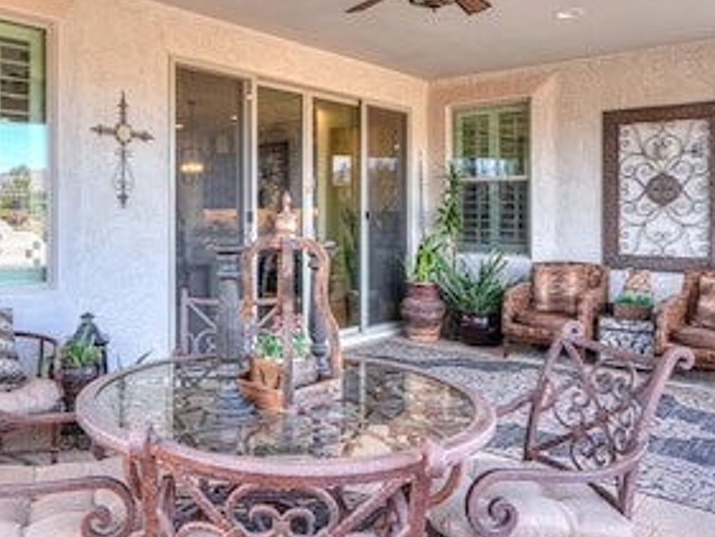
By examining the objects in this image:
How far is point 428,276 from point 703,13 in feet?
10.2

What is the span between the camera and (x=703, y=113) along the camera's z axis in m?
5.99

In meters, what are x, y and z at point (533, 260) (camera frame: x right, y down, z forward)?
(1.54, -0.11, 6.77)

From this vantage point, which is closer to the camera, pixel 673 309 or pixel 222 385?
pixel 222 385

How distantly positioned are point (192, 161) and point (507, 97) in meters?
3.41

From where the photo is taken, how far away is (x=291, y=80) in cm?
552

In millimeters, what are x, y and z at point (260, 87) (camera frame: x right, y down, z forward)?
(-802, -1455, 5310)

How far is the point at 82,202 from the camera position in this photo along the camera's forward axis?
12.9 ft

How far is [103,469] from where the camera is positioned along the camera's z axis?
2.11 meters

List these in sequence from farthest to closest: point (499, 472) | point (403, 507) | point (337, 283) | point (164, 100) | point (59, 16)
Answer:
point (337, 283) → point (164, 100) → point (59, 16) → point (499, 472) → point (403, 507)

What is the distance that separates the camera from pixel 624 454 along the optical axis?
81.4 inches

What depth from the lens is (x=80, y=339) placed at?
12.0ft

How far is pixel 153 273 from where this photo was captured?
4.44 metres

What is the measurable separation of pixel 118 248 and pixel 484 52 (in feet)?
11.8

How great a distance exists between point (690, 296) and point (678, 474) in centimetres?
253

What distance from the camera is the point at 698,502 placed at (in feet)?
11.1

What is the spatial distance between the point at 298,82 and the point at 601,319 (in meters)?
3.09

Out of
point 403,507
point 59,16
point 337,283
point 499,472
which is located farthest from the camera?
point 337,283

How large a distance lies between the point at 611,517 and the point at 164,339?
127 inches

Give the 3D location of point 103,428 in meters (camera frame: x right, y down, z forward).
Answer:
(-0.65, 0.40, 1.68)

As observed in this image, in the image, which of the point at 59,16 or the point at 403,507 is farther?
the point at 59,16

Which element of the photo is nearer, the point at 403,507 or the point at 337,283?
the point at 403,507

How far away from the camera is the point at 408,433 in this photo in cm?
193
